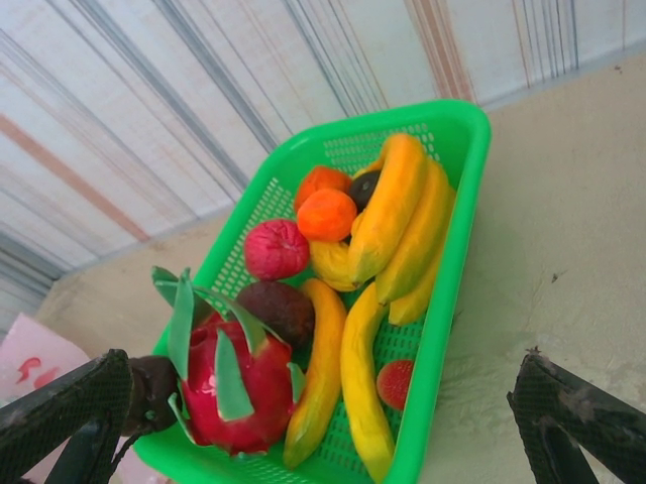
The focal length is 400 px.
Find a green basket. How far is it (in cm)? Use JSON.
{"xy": [454, 131], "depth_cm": 37.6}
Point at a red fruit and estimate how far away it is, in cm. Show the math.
Pixel: (394, 378)
Edges: (388, 404), (397, 360)
Size in pixels = √((397 - 388)² + (404 - 360)²) = 45 px
Physical size ≈ 3.4 cm
Depth = focal length · physical size / size in pixels = 400 · 3.4 / 45 = 30.2 cm
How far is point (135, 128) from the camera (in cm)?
59.4
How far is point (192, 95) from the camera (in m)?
0.548
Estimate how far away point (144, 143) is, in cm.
61.4
